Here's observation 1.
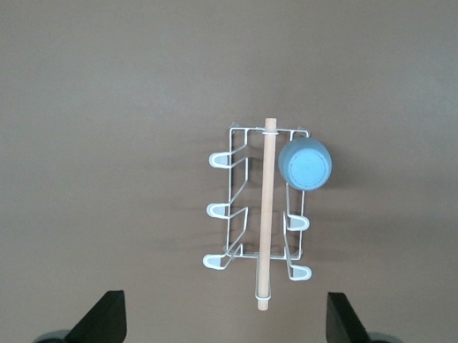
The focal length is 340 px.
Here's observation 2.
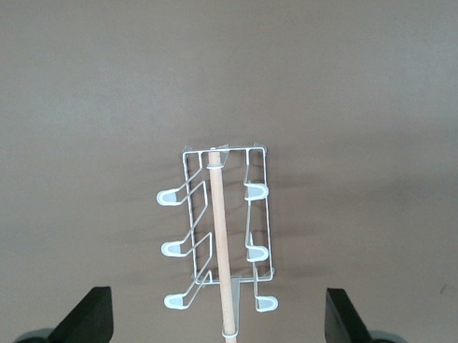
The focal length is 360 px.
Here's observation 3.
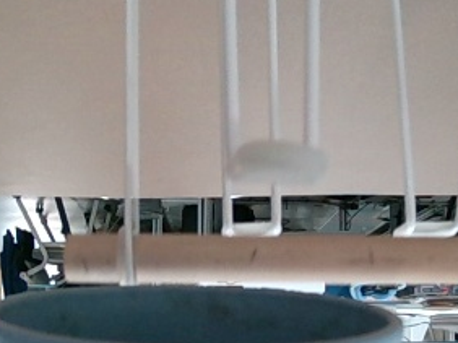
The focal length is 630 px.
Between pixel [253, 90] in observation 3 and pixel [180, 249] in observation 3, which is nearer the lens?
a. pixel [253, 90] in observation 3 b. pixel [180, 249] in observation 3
b
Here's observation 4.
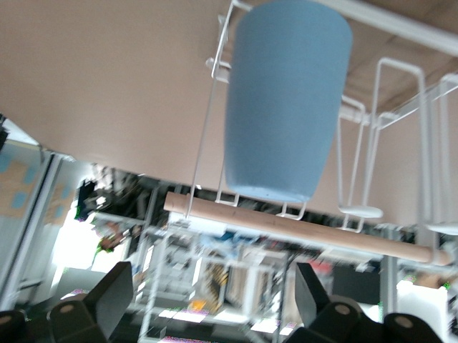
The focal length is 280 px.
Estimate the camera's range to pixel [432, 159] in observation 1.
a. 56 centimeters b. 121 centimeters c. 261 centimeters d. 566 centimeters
a
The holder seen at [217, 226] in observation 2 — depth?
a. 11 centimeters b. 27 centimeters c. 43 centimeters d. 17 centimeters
c
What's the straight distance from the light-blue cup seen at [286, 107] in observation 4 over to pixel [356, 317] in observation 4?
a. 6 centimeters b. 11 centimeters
b
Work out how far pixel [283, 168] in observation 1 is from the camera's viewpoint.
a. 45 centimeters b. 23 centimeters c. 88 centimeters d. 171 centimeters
a
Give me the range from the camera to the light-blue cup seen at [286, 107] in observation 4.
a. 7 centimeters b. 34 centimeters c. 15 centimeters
c
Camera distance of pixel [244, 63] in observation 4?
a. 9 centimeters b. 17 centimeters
b
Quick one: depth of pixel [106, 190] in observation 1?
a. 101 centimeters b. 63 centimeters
b
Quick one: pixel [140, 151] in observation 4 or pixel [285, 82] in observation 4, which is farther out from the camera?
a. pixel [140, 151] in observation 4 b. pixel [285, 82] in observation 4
a
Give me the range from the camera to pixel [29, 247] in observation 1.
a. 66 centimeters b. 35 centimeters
a
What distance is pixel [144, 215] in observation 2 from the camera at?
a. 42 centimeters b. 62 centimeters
b
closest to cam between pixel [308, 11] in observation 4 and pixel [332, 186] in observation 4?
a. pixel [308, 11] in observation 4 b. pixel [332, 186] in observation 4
a
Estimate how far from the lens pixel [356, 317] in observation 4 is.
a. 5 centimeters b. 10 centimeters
b
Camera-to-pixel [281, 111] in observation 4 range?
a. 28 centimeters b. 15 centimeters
b
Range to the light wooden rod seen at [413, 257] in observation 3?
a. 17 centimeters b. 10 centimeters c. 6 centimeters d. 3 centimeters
a
